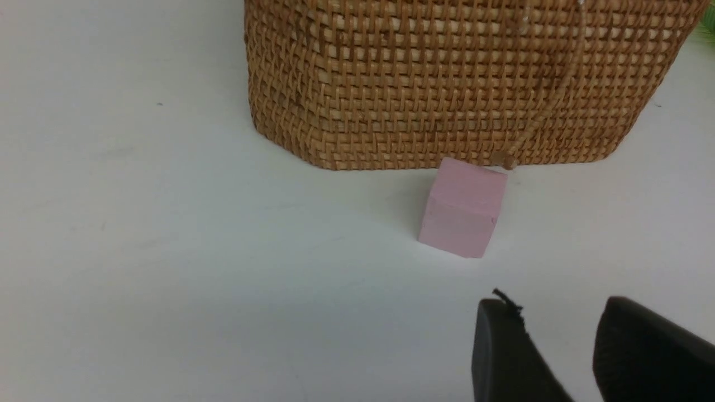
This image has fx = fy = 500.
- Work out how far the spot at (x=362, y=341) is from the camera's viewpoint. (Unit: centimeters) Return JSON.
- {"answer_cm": 22.6}
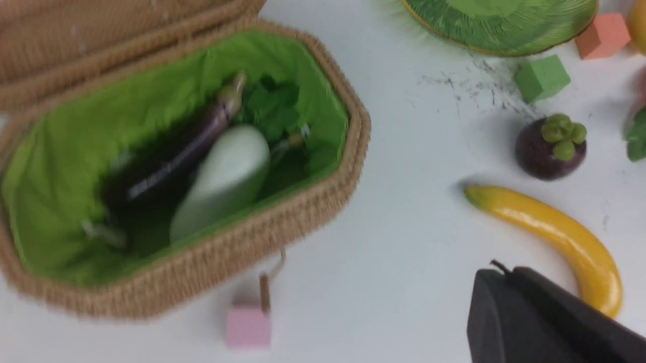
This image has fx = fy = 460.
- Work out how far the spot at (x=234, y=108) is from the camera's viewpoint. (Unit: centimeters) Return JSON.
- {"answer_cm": 40.2}
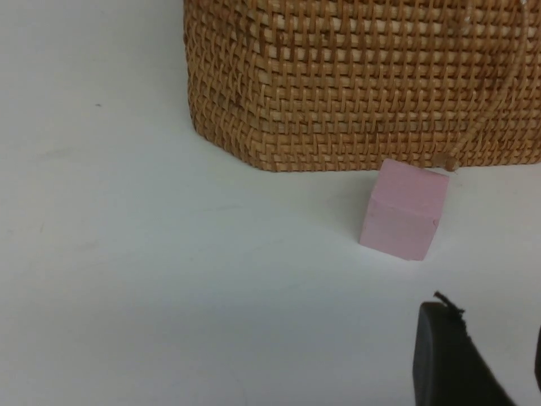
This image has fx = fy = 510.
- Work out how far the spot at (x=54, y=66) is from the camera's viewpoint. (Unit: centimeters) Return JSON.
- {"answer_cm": 36.9}
